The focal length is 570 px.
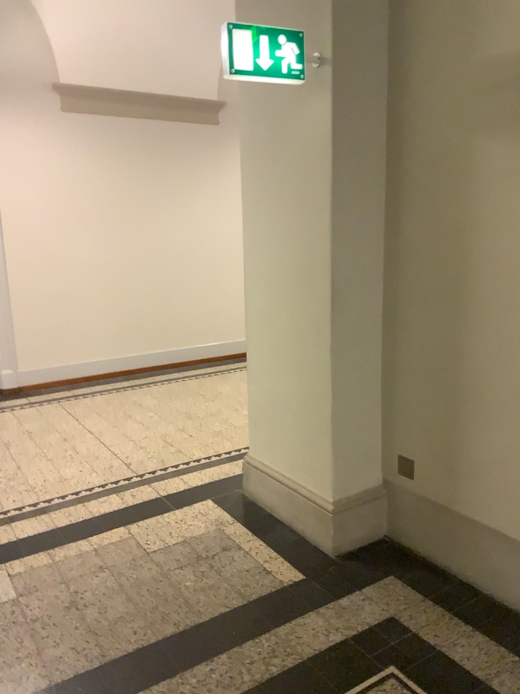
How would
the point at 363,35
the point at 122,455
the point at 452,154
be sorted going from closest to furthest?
the point at 452,154
the point at 363,35
the point at 122,455

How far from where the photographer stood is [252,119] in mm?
2891

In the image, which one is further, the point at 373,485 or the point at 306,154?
the point at 373,485

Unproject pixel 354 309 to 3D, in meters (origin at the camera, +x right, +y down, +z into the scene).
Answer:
(0.45, -0.14, 2.66)

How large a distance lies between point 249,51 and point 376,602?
232 cm

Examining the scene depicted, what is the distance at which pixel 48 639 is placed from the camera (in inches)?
86.7

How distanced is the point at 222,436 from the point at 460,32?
3.02m

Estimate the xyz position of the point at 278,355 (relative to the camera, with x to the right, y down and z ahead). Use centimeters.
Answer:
(11, 8, 302)

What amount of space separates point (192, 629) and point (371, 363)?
4.58 ft

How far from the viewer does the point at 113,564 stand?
2717 mm

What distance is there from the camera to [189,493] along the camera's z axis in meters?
3.43

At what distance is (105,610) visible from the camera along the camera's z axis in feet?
7.79

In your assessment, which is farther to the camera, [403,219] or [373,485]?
[373,485]

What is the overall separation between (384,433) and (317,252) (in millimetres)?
978

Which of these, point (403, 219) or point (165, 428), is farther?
point (165, 428)

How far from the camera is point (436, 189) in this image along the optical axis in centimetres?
241

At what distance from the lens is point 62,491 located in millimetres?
3510

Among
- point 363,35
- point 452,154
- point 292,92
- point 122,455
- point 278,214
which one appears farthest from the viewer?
point 122,455

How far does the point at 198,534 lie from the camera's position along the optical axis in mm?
2955

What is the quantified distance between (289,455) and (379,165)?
1.52m

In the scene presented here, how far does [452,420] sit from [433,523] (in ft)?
1.70

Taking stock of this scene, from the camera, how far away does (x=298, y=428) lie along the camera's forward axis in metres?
2.95

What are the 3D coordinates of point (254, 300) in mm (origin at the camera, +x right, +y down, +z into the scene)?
(-23, -207, 3082)
